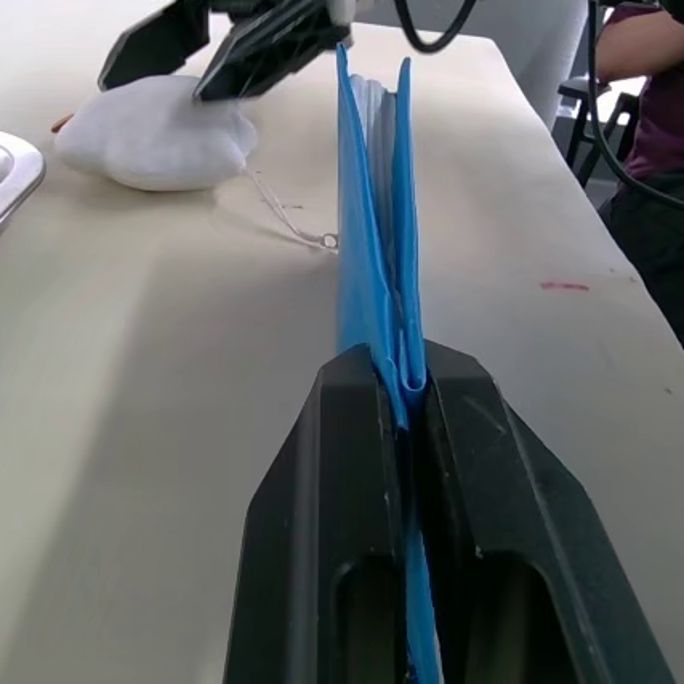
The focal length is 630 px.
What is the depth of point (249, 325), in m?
0.218
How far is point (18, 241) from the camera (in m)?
0.253
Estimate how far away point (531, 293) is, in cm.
25.4
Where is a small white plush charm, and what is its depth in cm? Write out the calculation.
Position in the image: (143, 135)
Edge pixels: (58, 132), (255, 132)
Apparent size = 255 - 58 = 197 px
Physical size ≈ 8.7 cm
Depth = focal length × physical size / apparent size = 630 × 8.7 / 197 = 27.8 cm
